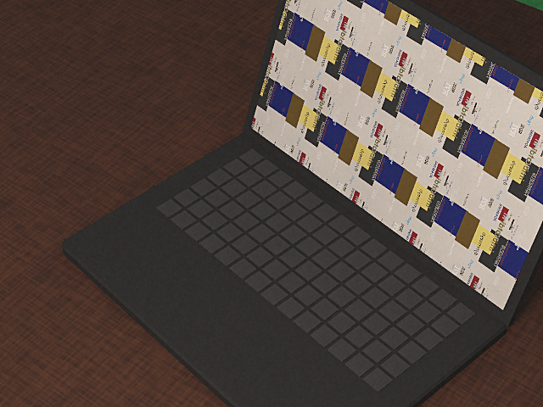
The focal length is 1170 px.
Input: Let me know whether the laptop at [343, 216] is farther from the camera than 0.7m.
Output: Yep
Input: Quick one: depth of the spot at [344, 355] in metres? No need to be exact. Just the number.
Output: 0.89
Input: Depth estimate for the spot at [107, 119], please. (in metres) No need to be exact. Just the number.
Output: 1.10
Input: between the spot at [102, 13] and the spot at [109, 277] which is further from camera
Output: spot at [102, 13]
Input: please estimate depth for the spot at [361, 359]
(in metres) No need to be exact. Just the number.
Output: 0.89
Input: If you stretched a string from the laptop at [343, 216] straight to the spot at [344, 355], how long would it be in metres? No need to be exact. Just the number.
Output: 0.15
